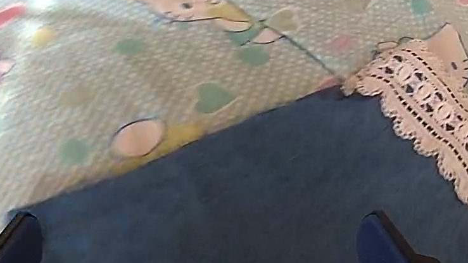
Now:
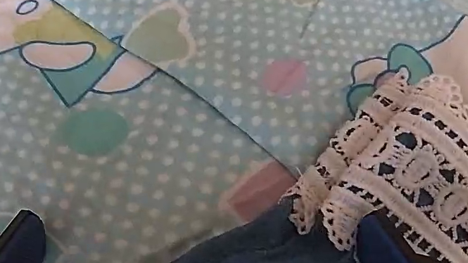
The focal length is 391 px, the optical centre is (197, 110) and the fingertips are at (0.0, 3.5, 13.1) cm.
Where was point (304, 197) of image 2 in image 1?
[348, 85]
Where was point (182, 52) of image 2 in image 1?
[294, 28]
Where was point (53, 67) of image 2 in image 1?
[230, 29]
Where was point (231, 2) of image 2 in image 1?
[318, 10]
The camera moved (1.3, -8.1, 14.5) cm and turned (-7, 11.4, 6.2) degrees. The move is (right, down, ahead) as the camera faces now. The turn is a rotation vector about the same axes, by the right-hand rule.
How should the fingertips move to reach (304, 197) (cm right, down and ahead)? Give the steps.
Same point in image 1: (348, 85)
Lens distortion: small
Corrected for the turn = (348, 85) rotated by (7, -11.4, -6.2) degrees = (260, 27)
Disparity in y = 27 - 197 = -170 px
Pixels from centre = 27 - 110 = -83 px
Depth = (focal length * move down - pixels from centre * move ahead) / disparity = (391 * (-8.1) - (-83) * 14.5) / (-170) = (-3167.1 - (-1203.5)) / (-170) = -1963.6 / (-170) = 11.6 cm
Right of the camera: about 3.3 cm
Down from the camera: about 2.7 cm
Offset = (right, down, depth) - fingertips = (3.3, 2.7, 11.6) - (0.0, 3.5, 13.1) = (3.3, -0.8, -1.5) cm
Between the fingers? maybe
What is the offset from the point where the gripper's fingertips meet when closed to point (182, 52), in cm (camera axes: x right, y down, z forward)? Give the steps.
Same point in image 1: (294, 28)
Lens distortion: small
Corrected for the turn = (294, 28) rotated by (7, -11.4, -6.2) degrees = (204, -27)
Disparity in y = -27 - 52 = -79 px
Pixels from centre = -27 - 110 = -137 px
Depth = (focal length * move down - pixels from centre * move ahead) / disparity = (391 * (-8.1) - (-137) * 14.5) / (-79) = (-3167.1 - (-1986.5)) / (-79) = -1180.6 / (-79) = 14.9 cm
Right of the camera = (x - centre x) * depth / focal length = (182 - 197) * 14.9 / 391 = -0.6 cm
Down from the camera = (y - centre y) * depth / focal length = (52 - 110) * 14.9 / 391 = -2.2 cm
Offset = (right, down, depth) - fingertips = (-0.6, -2.2, 14.9) - (0.0, 3.5, 13.1) = (-0.6, -5.7, 1.8) cm
Between the fingers? no
